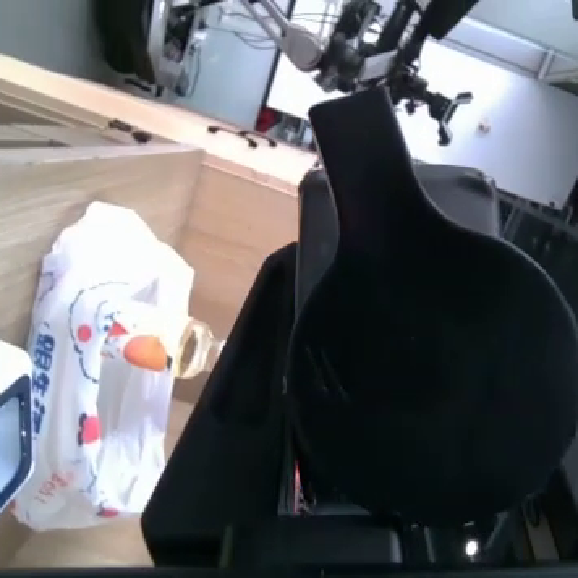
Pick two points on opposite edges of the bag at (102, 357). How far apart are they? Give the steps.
Actual span ≈ 32.7 cm
Edge pixels: (76, 527), (126, 210)
Span in pixels = √((126 - 76)² + (527 - 210)²) = 321 px
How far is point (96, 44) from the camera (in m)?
1.899
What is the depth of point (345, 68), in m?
1.824
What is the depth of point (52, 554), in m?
0.606
